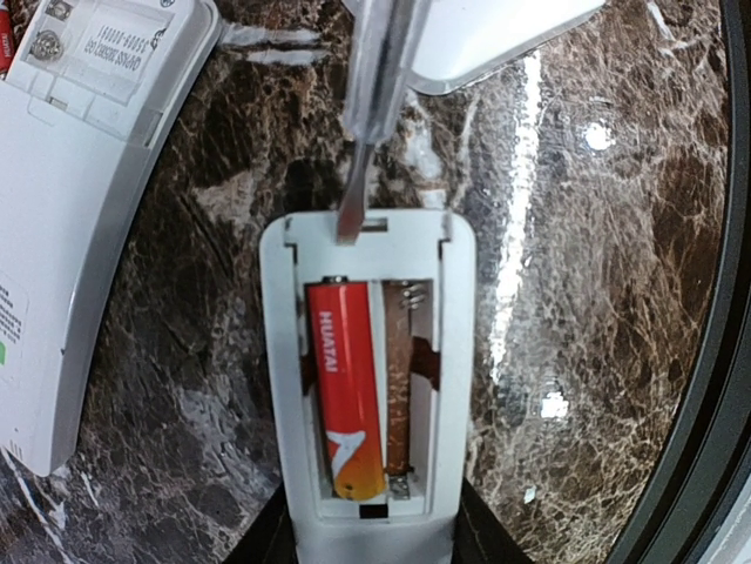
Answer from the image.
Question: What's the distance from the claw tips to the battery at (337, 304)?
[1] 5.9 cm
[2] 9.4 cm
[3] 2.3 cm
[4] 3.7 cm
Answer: 1

